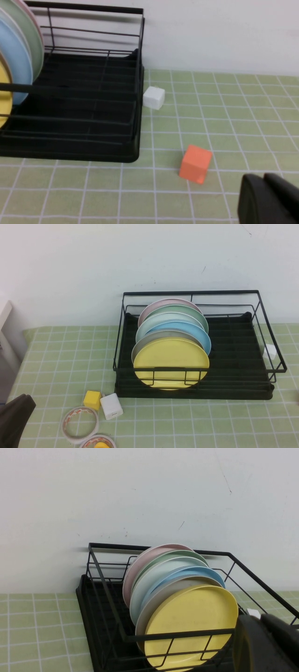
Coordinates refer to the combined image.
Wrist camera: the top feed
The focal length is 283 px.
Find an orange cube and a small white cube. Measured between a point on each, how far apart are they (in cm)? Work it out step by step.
Orange cube: at (196, 163), depth: about 41.4 cm
Small white cube: at (153, 97), depth: about 56.1 cm
Offset across the image: about 12.3 cm
Depth offset = 56.1 - 41.4 = 14.7 cm
Total distance = sqrt(offset across the image^2 + depth offset^2) = sqrt(12.3^2 + 14.7^2) = 19.2 cm
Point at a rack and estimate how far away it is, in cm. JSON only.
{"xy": [84, 7], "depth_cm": 62.1}
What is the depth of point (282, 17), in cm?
65.4
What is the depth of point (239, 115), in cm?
58.1
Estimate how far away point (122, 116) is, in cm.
53.7
